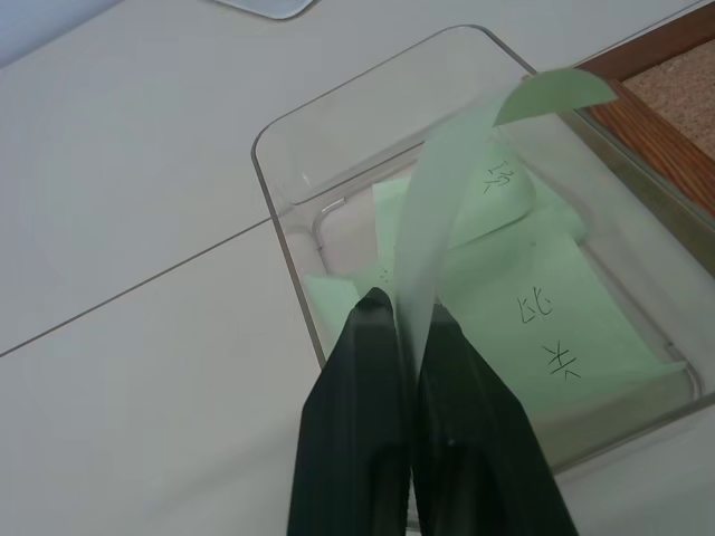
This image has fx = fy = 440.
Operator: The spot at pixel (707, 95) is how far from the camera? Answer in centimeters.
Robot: Estimated at 17 cm.
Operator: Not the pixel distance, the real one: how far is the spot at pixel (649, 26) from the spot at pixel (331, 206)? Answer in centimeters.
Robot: About 17 cm.
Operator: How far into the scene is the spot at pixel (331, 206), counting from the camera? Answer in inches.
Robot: Maybe 9 in.
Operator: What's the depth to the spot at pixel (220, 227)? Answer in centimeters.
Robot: The camera is 24 cm from the spot at pixel (220, 227).
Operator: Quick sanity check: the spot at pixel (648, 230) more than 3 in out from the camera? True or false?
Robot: true
